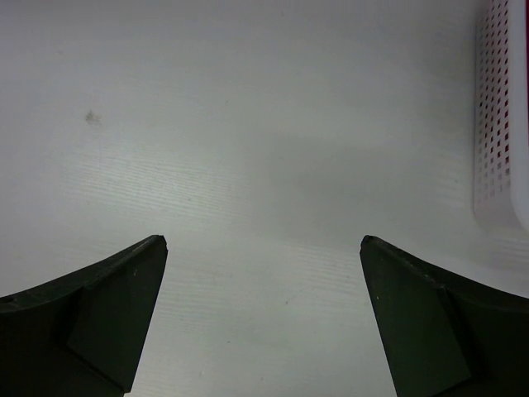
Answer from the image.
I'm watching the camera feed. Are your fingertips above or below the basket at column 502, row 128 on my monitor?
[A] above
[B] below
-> B
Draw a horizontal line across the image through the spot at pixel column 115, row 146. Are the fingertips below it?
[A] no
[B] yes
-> B
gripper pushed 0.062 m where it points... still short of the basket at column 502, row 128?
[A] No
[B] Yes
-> B
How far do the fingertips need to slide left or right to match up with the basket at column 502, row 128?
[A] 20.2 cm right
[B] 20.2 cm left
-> A
